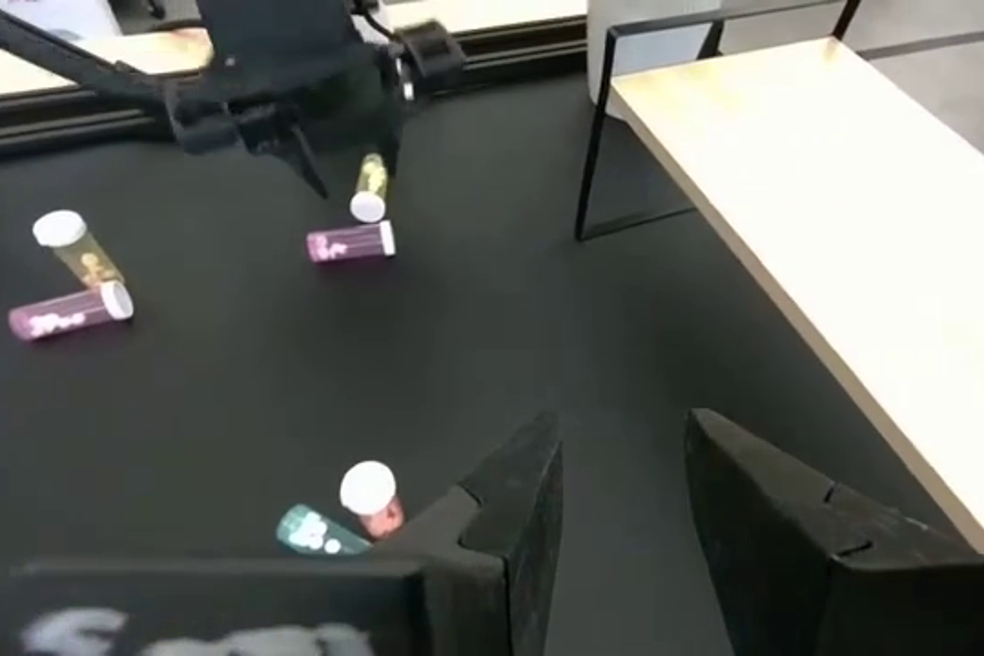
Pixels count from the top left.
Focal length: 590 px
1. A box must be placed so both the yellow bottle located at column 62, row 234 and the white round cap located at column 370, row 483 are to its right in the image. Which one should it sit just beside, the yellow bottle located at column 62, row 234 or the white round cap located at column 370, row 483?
the yellow bottle
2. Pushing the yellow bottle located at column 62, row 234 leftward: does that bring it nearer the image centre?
no
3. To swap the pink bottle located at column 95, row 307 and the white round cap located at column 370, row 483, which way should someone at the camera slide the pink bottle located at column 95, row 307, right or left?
right
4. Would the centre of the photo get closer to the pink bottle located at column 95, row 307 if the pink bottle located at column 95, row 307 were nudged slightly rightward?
yes
